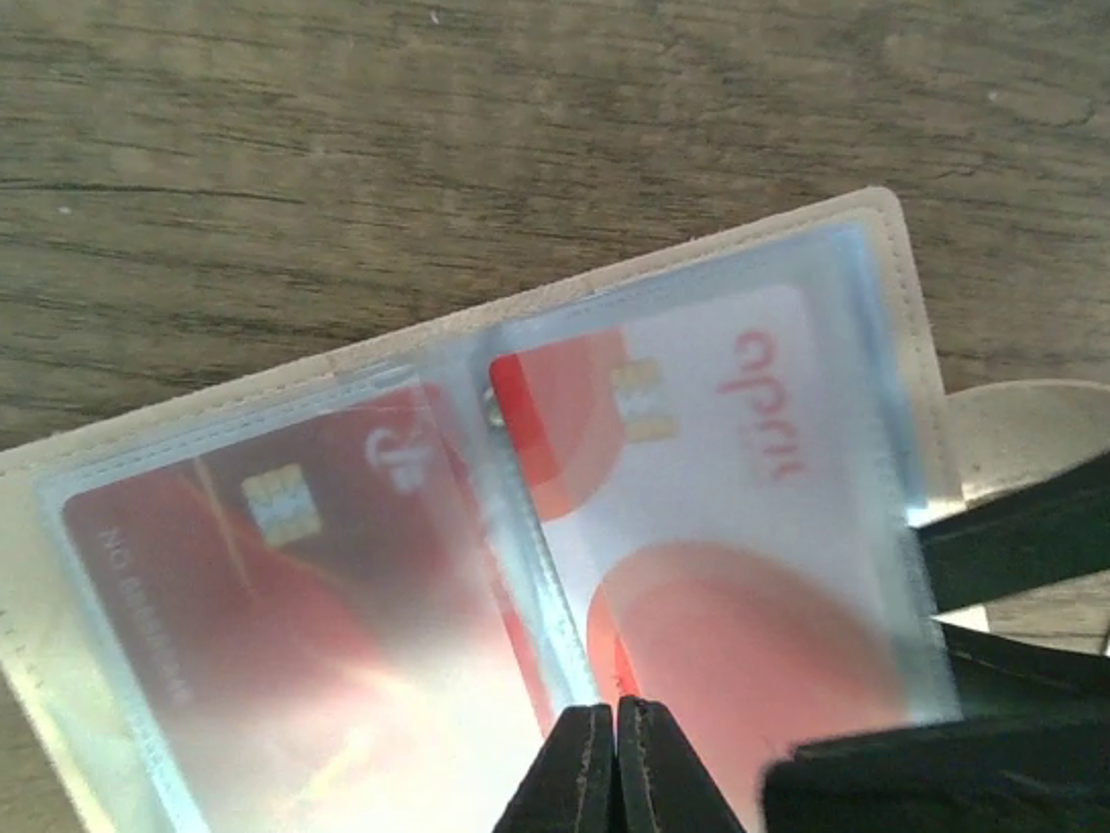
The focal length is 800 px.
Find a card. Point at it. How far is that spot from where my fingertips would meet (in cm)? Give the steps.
Where the fingertips would meet: pixel (616, 750), depth ≈ 9.5 cm
Card: pixel (310, 620), depth ≈ 11.8 cm
Forward = object depth - fingertip depth = 11.8 - 9.5 = 2.3 cm
Right of the fingertips ≈ -4.5 cm
Down from the fingertips ≈ -1.1 cm
Distance = √(forward² + right² + down²) = √(2.3² + (-4.5)² + (-1.1)²) = 5.2 cm
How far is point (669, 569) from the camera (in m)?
0.13
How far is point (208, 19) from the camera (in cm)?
11.5
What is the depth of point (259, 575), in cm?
11.5
